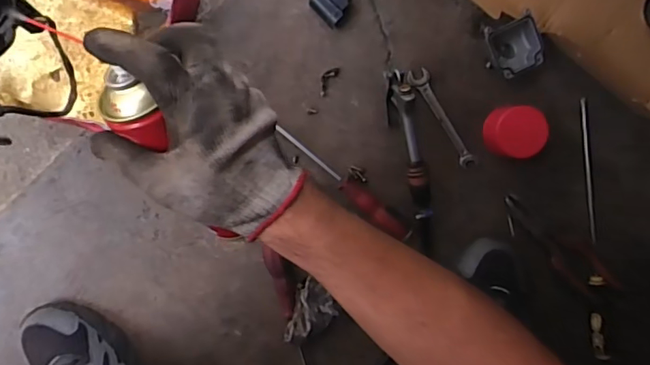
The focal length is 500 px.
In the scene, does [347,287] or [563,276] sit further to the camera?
[563,276]

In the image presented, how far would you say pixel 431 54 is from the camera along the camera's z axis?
0.65 meters

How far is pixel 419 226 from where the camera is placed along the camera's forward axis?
2.150 ft

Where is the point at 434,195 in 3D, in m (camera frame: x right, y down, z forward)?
(0.149, 0.018, 0.678)

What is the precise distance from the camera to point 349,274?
1.133 feet

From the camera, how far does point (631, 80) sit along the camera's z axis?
0.65m

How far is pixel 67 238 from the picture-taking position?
2.160 ft

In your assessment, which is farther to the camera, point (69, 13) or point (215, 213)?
point (69, 13)

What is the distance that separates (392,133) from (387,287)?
33.4 cm

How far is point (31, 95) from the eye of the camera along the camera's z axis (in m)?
0.65

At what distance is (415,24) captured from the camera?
0.65 m

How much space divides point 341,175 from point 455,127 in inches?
6.53

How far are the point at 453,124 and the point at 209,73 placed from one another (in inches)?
16.70

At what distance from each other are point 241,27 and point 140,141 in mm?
350

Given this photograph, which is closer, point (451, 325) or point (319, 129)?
point (451, 325)

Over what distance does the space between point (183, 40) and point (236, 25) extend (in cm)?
33.1

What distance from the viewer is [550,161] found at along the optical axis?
0.69 m

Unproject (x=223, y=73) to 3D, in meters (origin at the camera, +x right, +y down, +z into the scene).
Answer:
(-0.067, -0.072, 0.327)

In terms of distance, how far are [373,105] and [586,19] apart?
1.024 ft

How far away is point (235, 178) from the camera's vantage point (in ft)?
1.07

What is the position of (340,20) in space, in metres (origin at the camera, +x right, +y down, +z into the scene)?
(0.019, -0.203, 0.627)
